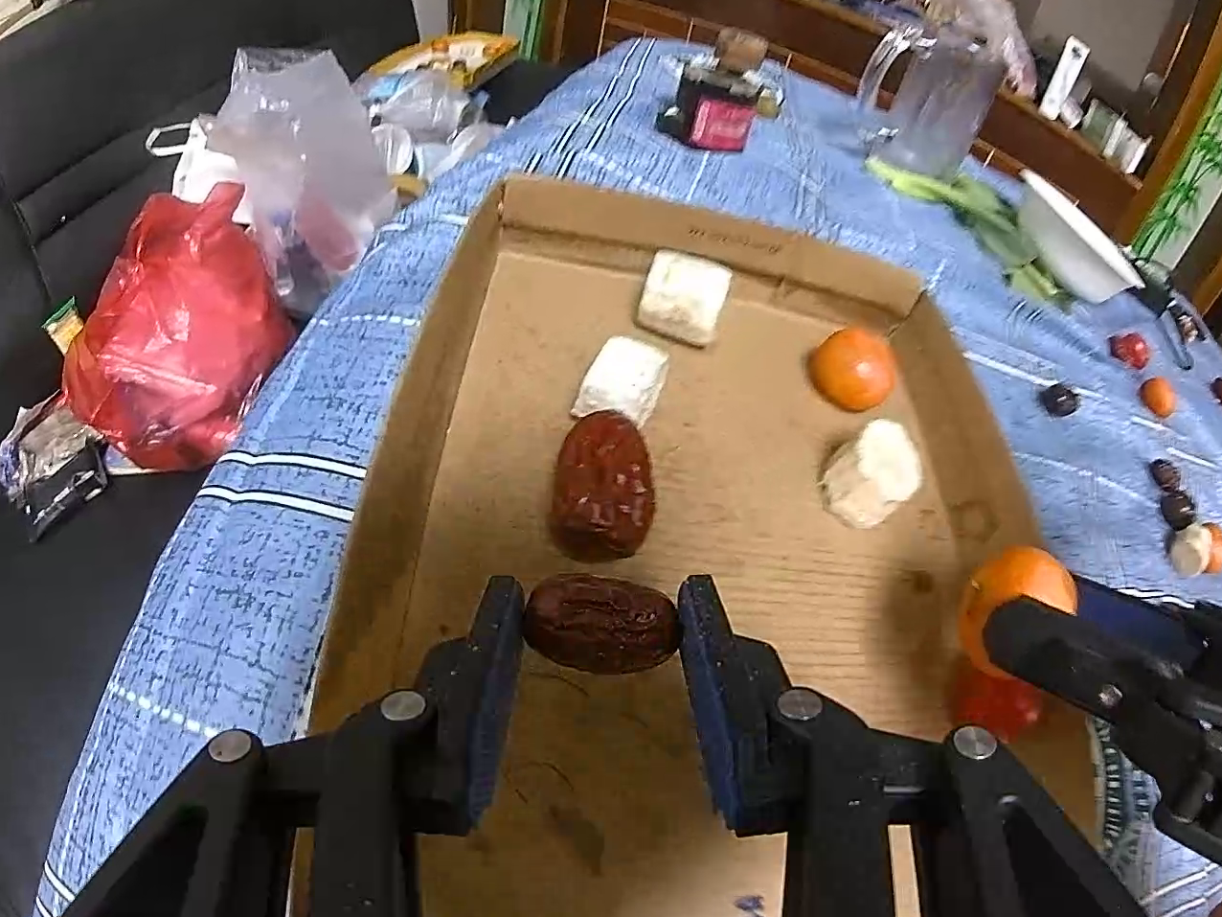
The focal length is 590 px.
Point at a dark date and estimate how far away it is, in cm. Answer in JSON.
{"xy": [601, 625], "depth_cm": 11.0}
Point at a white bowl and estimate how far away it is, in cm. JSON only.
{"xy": [1074, 249], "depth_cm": 33.8}
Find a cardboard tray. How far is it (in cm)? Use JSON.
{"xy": [591, 910], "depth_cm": 10.6}
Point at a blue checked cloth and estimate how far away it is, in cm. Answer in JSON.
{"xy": [223, 642], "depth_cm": 12.6}
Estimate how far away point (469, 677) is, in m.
0.085
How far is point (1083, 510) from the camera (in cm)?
22.2
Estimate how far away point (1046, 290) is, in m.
0.355
